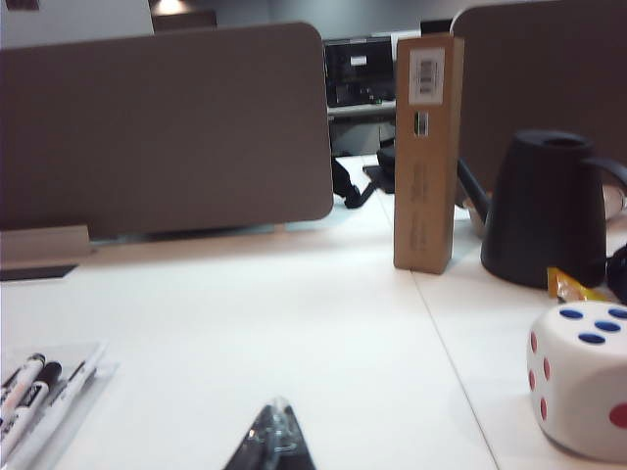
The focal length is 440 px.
The cardboard box less wide than 4 centimeters?
No.
real length of the cardboard box? (Unit: centimeters)
It comes to about 29.0 centimeters.
Between the cardboard box and the markers, which is nearer the lens?
It's the markers.
